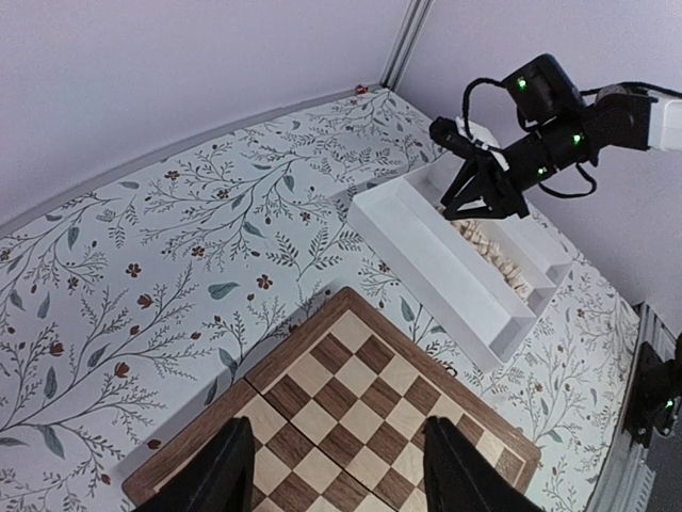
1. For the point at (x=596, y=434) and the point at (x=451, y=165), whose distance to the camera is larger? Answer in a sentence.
Of the point at (x=596, y=434) and the point at (x=451, y=165), the more remote from the camera is the point at (x=451, y=165).
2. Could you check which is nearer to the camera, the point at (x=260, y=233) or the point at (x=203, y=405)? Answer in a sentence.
From the camera's viewpoint, the closer of the point at (x=260, y=233) and the point at (x=203, y=405) is the point at (x=203, y=405).
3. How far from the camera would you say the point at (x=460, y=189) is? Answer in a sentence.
The point at (x=460, y=189) sits 428 millimeters from the camera.
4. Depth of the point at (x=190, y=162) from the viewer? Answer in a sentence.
Measured from the camera, the point at (x=190, y=162) is 448 millimeters away.
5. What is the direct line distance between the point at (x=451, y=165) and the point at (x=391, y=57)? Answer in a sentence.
The distance of the point at (x=451, y=165) from the point at (x=391, y=57) is about 338 millimeters.
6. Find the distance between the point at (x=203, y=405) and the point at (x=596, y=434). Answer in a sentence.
The vector from the point at (x=203, y=405) to the point at (x=596, y=434) has a length of 484 millimeters.
